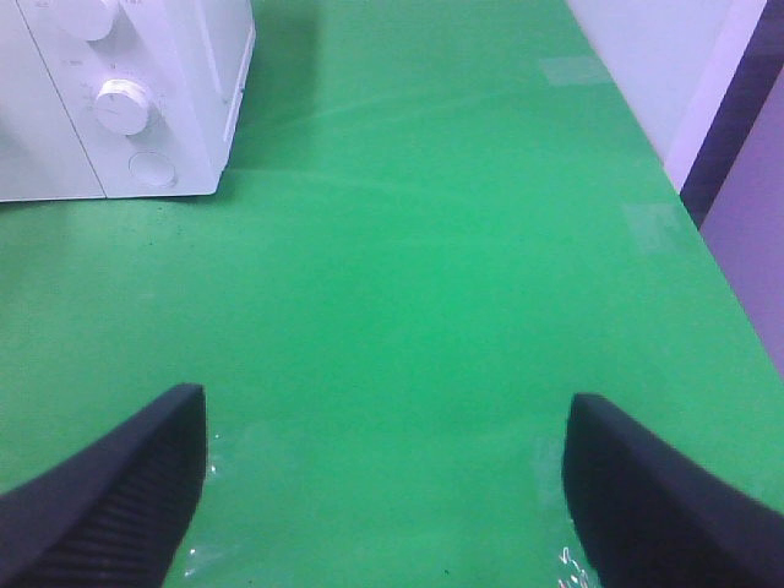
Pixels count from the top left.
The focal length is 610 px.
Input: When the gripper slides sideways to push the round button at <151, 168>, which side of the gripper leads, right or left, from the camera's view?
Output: left
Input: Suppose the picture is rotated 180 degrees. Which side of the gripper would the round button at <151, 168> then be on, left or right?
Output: right
